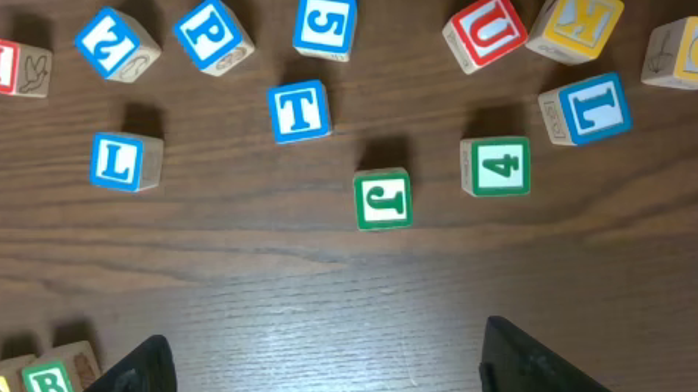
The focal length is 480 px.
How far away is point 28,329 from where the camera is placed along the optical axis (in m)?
0.312

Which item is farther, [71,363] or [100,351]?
[100,351]

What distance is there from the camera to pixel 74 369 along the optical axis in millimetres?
291

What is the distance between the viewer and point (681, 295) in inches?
11.51

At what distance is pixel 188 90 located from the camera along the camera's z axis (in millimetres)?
286

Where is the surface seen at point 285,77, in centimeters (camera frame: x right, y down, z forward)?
(-3.8, -7.1, 28.3)

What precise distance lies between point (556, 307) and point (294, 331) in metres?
0.161

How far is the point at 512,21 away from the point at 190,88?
0.609 ft

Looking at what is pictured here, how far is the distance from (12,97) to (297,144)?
18.9 cm

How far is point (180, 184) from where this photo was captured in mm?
294

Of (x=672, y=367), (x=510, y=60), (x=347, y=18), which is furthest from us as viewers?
(x=672, y=367)

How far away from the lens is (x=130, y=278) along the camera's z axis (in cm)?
30.4

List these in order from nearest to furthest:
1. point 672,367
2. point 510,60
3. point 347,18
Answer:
point 347,18 < point 510,60 < point 672,367

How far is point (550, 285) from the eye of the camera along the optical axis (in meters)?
0.294

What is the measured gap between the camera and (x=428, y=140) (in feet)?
0.936

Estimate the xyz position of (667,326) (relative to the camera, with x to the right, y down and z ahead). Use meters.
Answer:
(0.188, 0.077, 0.295)

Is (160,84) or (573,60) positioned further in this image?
(160,84)

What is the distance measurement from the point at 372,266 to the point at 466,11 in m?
0.154

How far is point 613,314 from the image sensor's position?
0.969ft

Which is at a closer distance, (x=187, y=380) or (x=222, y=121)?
(x=222, y=121)

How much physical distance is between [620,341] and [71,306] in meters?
0.351

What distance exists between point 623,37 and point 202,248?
276mm

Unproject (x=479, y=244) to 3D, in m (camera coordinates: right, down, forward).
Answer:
(0.078, 0.029, 0.293)
